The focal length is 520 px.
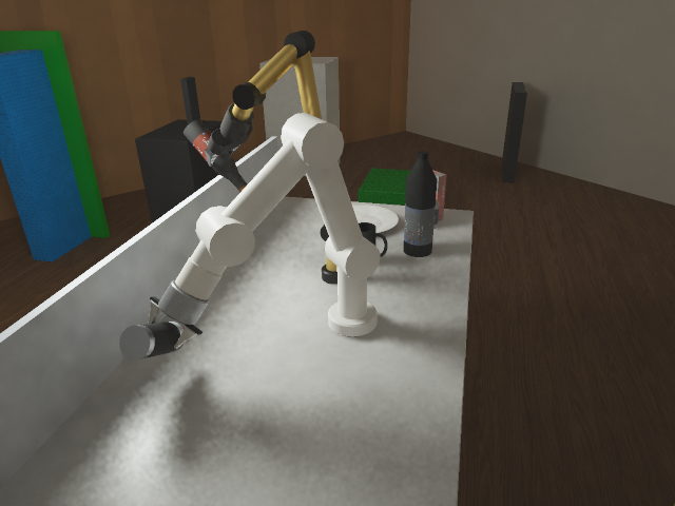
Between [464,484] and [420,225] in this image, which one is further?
[464,484]

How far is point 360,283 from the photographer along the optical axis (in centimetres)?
118.3

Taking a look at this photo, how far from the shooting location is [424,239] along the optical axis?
60.73 inches

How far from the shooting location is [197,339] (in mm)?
1222

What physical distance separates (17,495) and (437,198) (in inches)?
54.21

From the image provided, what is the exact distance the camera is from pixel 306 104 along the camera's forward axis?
123.9cm

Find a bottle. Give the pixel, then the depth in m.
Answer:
[150,339], 0.941 m

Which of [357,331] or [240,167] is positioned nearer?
[357,331]

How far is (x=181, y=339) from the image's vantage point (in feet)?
3.338

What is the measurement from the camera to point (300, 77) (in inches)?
47.85

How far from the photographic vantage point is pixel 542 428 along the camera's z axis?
187.4 cm

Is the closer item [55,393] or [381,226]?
[55,393]

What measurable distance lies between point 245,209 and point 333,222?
0.199m

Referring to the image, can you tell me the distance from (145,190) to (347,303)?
1896 mm

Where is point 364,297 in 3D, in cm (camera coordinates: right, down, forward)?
(6.3, 10.5, 121.2)

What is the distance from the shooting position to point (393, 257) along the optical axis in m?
1.568

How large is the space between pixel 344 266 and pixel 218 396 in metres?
0.374

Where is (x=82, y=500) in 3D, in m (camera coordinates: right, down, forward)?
(-0.414, 0.402, 0.844)
